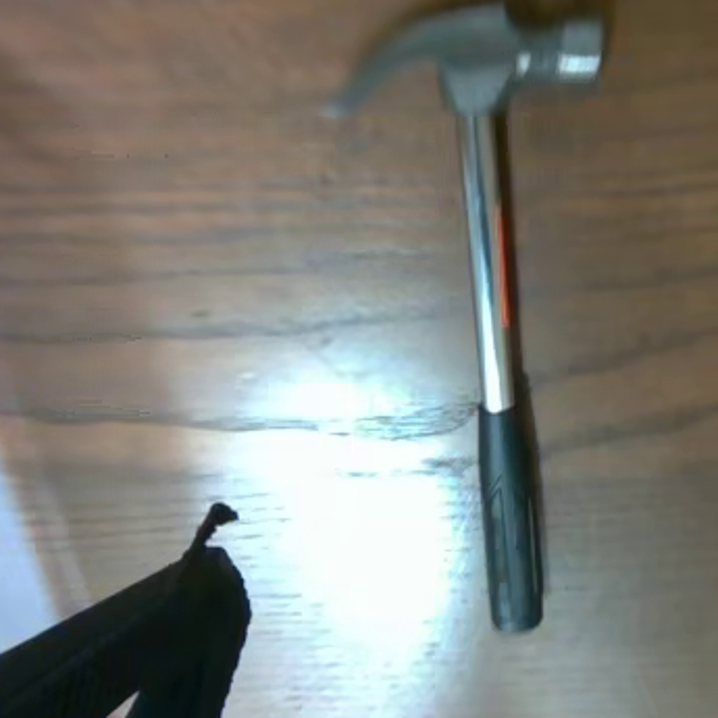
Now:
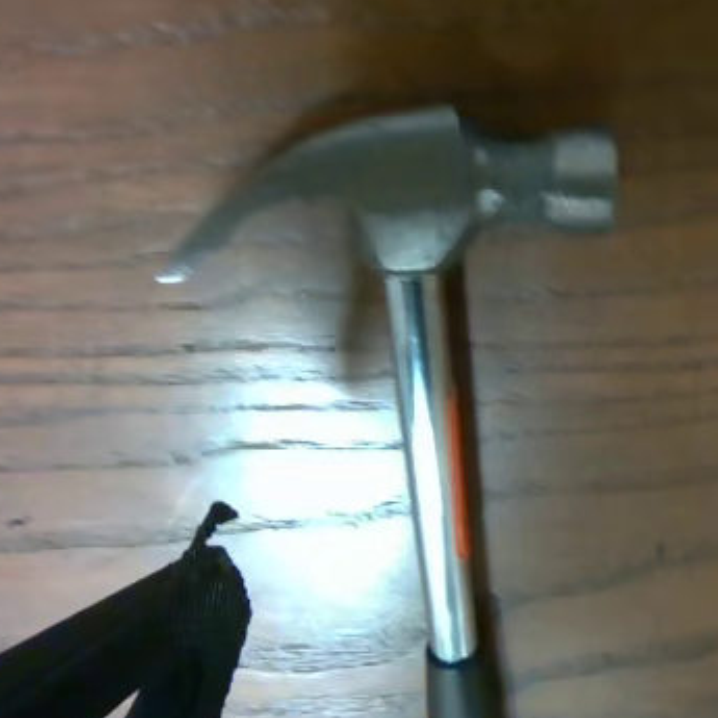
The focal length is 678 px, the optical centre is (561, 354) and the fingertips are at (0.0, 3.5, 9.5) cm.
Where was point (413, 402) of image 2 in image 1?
[473, 215]
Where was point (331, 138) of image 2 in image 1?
[426, 24]
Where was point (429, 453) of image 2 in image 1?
[483, 257]
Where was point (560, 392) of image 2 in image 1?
[571, 211]
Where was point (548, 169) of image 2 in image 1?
[559, 42]
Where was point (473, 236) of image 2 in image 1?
[513, 89]
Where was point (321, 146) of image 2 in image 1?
[421, 32]
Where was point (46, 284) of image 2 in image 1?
[237, 138]
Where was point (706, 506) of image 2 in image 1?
[674, 302]
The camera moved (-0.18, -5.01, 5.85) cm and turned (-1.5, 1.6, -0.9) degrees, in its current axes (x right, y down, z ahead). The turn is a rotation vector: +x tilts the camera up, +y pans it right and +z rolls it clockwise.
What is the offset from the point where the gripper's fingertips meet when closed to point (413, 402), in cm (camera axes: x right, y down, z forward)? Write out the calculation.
Match in image 1: (473, 215)
Lens distortion: small
With the camera's turn undone = (473, 215) rotated by (1.5, -1.6, 0.9) degrees = (455, 194)
Disparity in y = 194 − 402 = -208 px
Pixels from centre = 194 − 354 = -160 px
Depth = (focal length × move down − pixels from centre × move ahead) / disparity = (678 × (-5.01) − (-160) × 5.85) / (-208) = (-3396.78 − (-936)) / (-208) = -2460.78 / (-208) = 11.8 cm
Right of the camera = (x − centre x) × depth / focal length = (413 − 561) × 11.8 / 678 = -2.6 cm
Down from the camera = (y − centre y) × depth / focal length = (402 − 354) × 11.8 / 678 = 0.8 cm
From the fingertips = (right, down, depth) − fingertips = (-2.6, 0.8, 11.8) − (0.0, 3.5, 9.5) = (-2.6, -2.7, 2.3) cm
Between the fingers? no
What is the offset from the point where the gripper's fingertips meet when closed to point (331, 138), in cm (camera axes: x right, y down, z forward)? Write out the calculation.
Match in image 1: (426, 24)
Lens distortion: small
With the camera's turn undone = (426, 24) rotated by (1.5, -1.6, 0.9) degrees = (410, -3)
Disparity in y = -3 − 138 = -141 px
Pixels from centre = -3 − 354 = -357 px
Depth = (focal length × move down − pixels from centre × move ahead) / disparity = (678 × (-5.01) − (-357) × 5.85) / (-141) = (-3396.78 − (-2088.45)) / (-141) = -1308.33 / (-141) = 9.3 cm
Right of the camera = (x − centre x) × depth / focal length = (331 − 561) × 9.3 / 678 = -3.2 cm
Down from the camera = (y − centre y) × depth / focal length = (138 − 354) × 9.3 / 678 = -3.0 cm
From the fingertips = (right, down, depth) − fingertips = (-3.2, -3.0, 9.3) − (0.0, 3.5, 9.5) = (-3.2, -6.5, -0.2) cm
Between the fingers? no
